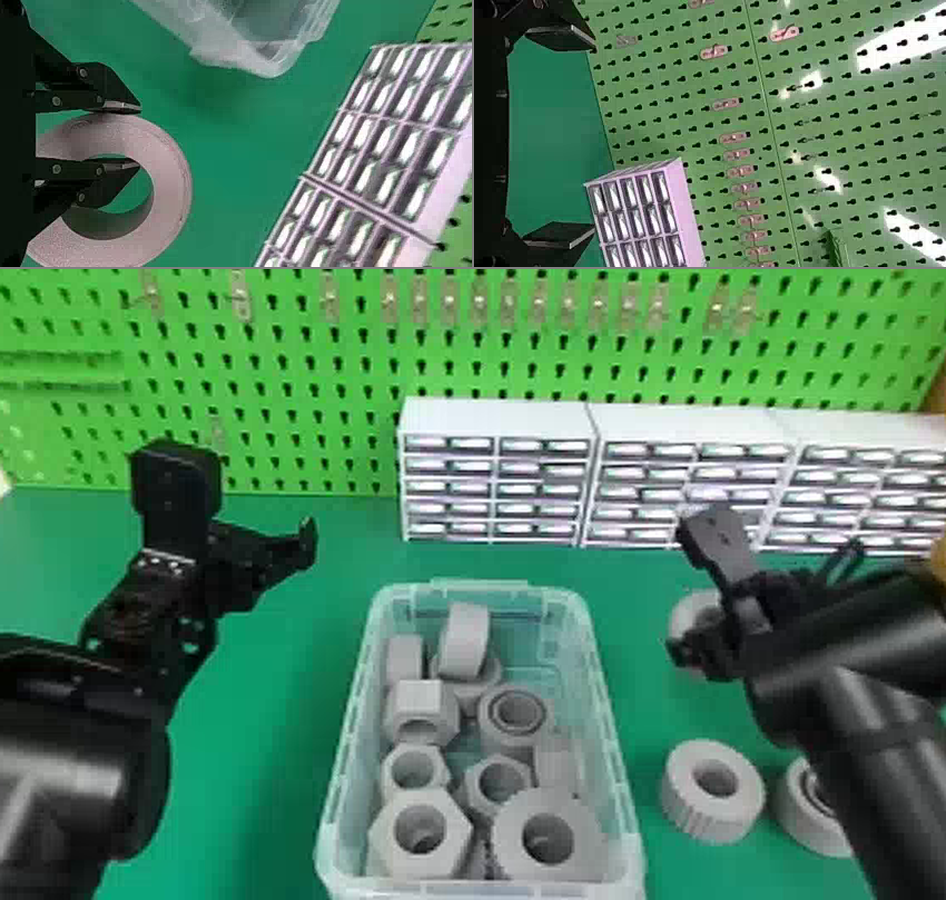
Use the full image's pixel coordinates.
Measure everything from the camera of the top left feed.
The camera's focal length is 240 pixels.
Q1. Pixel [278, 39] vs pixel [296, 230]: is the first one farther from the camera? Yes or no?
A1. no

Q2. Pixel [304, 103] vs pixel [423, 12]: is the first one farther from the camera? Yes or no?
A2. no

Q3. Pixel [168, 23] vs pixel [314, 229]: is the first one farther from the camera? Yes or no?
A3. no

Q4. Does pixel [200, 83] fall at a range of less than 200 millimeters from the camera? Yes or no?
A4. no

